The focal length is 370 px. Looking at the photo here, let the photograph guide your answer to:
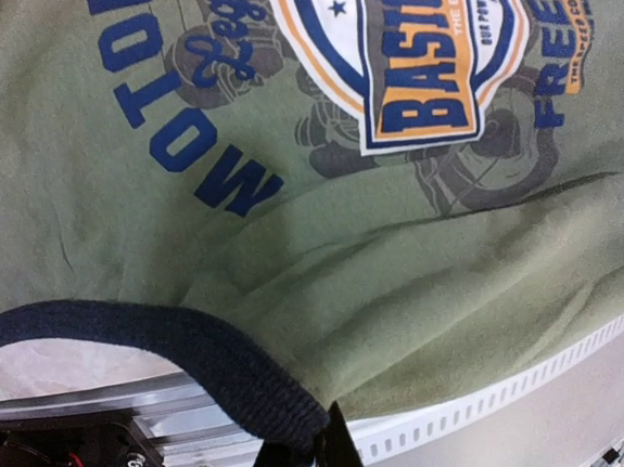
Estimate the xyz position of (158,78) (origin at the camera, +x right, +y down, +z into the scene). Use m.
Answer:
(-0.061, -0.061, 0.129)

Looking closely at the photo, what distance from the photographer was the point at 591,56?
0.526 feet

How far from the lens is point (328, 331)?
0.496 ft

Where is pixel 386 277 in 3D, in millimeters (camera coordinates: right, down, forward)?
(33, 20, 163)

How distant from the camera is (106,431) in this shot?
17.2 cm

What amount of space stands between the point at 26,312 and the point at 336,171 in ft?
0.556

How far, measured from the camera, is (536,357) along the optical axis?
0.669ft

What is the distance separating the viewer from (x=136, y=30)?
119 mm

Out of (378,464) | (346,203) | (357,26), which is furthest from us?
(378,464)

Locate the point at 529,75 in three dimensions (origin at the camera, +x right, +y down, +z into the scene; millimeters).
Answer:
(114, -81, 158)

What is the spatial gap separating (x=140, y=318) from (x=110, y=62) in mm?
109

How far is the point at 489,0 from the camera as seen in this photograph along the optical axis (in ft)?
0.459

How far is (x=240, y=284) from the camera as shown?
15.9cm

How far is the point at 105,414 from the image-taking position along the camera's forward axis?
177mm

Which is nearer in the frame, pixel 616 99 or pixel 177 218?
pixel 177 218

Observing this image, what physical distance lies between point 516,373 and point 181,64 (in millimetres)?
254

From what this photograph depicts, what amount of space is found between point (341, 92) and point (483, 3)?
0.286ft

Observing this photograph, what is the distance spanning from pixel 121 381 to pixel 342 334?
0.126m

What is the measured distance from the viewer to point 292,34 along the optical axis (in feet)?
0.436

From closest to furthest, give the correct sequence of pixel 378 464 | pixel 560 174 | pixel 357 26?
pixel 357 26 < pixel 560 174 < pixel 378 464

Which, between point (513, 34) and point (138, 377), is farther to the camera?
point (138, 377)

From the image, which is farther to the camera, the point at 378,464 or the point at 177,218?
the point at 378,464

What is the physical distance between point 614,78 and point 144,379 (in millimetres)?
338
